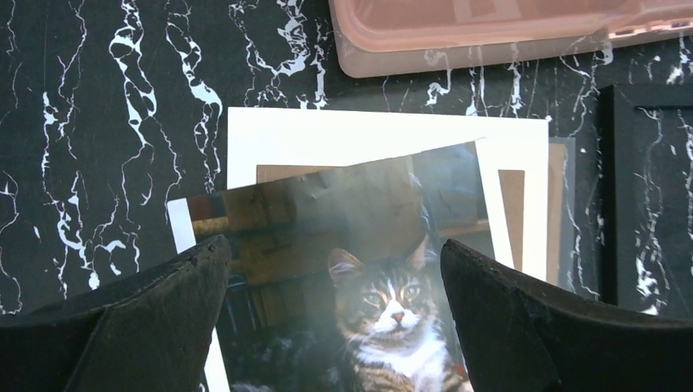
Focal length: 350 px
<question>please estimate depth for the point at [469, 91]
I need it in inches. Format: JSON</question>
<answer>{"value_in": 13}</answer>
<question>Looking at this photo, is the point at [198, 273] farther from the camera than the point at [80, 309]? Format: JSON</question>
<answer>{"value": true}</answer>
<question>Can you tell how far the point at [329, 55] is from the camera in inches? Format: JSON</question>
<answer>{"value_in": 12}</answer>
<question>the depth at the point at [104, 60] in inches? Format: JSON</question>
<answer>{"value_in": 12}</answer>
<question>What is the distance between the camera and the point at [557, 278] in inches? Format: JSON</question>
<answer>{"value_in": 14}</answer>
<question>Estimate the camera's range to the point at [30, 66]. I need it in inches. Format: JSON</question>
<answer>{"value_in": 11}</answer>
